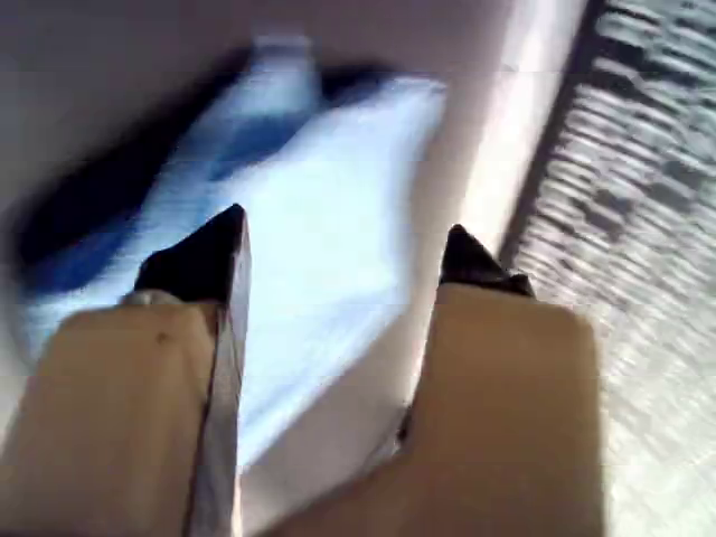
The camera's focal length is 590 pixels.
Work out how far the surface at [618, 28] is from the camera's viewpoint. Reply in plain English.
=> 490mm from the camera.
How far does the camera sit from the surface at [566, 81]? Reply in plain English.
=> The depth is 537mm.
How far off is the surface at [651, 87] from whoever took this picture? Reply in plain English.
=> About 505mm.
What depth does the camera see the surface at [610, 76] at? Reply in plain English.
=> 516mm or so.
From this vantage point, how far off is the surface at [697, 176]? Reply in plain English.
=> 529mm or so.
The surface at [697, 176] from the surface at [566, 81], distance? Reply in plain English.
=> That's roughly 146mm.
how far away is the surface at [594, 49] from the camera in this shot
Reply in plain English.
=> It's roughly 509mm from the lens.
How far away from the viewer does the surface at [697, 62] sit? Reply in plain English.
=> Roughly 476mm from the viewpoint.
